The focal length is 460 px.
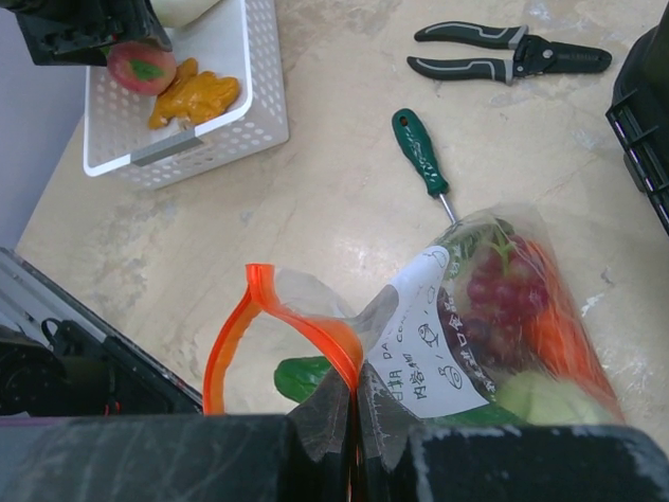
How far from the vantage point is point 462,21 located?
423 millimetres

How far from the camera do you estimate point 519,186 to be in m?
0.377

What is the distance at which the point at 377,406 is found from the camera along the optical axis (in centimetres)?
9.7

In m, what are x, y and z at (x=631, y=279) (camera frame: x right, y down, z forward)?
(0.221, 0.021, 0.327)

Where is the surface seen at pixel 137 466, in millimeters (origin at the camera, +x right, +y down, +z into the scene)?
(-13, 14, 31)

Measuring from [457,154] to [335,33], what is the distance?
206 mm

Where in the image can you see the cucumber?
(312, 377)

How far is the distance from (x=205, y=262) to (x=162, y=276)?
0.061 m

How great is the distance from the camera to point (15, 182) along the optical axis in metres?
0.649

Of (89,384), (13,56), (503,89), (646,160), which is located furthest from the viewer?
(13,56)

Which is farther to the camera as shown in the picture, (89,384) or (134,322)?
(134,322)

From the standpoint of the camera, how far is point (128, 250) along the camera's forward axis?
1.830 feet

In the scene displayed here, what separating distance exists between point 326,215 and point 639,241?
10.51 inches

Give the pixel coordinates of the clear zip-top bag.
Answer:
(433, 316)

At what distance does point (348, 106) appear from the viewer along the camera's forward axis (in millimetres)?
469

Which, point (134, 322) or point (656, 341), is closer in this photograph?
point (656, 341)

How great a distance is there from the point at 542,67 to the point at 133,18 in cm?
36.7

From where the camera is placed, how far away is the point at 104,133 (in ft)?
1.705

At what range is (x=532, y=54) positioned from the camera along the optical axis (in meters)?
0.389
